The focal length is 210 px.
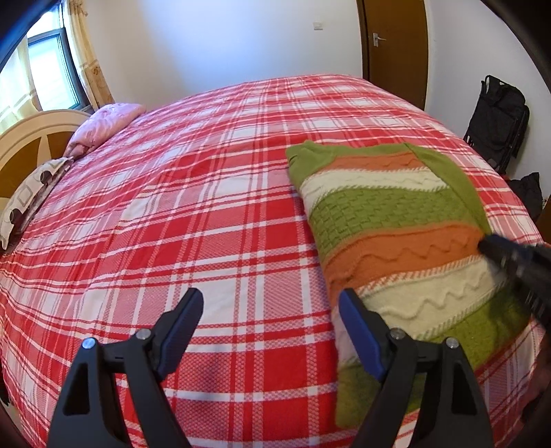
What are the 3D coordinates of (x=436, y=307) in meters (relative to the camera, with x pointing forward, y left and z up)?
(0.093, -0.101, -0.044)

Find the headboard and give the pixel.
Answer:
(31, 138)

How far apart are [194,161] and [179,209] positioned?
128 millimetres

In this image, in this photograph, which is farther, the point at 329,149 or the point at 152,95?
the point at 152,95

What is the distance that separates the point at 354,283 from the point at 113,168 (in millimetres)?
637

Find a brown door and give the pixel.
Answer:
[396, 45]

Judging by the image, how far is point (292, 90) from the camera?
649 millimetres

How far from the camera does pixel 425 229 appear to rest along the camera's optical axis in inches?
5.16

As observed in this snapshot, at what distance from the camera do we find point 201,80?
5.202ft

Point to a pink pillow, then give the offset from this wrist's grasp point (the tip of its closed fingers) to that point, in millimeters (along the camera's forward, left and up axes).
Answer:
(103, 128), offset (681, 951, 650)

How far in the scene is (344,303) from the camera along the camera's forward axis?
100 millimetres

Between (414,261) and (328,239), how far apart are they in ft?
0.215

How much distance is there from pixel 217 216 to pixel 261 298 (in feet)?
0.389

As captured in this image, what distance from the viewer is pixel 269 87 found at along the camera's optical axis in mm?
760

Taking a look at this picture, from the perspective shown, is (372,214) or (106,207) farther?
(106,207)

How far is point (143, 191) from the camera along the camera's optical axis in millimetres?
314

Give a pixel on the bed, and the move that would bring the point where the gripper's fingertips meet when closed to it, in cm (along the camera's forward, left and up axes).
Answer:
(172, 207), offset (14.1, 13.5, 7.4)

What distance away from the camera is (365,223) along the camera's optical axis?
0.142 meters

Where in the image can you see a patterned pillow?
(31, 193)

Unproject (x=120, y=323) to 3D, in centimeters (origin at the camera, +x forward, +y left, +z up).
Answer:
(16.3, 15.3, -9.0)

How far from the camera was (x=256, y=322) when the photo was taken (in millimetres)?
157

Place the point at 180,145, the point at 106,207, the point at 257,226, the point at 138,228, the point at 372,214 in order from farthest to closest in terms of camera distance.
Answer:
the point at 180,145 > the point at 106,207 > the point at 138,228 > the point at 257,226 > the point at 372,214
